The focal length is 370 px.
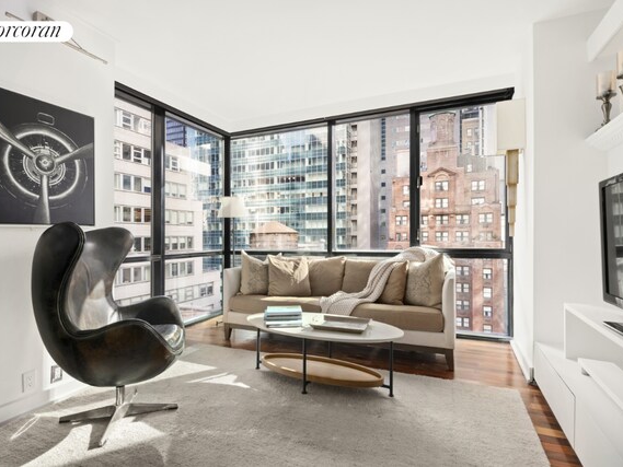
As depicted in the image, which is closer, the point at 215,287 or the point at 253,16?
the point at 253,16

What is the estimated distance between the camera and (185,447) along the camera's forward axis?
6.01 ft

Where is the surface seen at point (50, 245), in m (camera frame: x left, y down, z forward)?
(1.34, 0.06, 1.86)

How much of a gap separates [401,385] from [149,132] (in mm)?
3510

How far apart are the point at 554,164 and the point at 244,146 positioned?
3780mm

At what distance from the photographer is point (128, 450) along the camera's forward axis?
1810mm

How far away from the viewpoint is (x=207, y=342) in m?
3.64

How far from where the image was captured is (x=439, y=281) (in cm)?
324

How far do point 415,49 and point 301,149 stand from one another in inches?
79.5

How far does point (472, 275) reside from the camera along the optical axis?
156 inches

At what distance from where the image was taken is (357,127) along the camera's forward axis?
452cm

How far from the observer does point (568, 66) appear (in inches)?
103

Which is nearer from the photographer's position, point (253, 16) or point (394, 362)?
point (253, 16)

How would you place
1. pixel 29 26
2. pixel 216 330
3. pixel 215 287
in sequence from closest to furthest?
pixel 29 26, pixel 216 330, pixel 215 287

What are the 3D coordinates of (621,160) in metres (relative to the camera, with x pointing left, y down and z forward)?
(-1.92, -0.45, 2.30)

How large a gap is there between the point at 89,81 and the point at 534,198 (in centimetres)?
341

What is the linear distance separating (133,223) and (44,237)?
1853 millimetres

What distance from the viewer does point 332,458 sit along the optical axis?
175 cm

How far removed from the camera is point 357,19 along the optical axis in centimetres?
269

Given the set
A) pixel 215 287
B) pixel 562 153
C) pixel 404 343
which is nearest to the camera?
pixel 562 153

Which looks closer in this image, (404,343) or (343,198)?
(404,343)

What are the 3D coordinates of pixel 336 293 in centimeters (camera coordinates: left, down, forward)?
(-25, 60, 366)

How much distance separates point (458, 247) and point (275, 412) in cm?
273
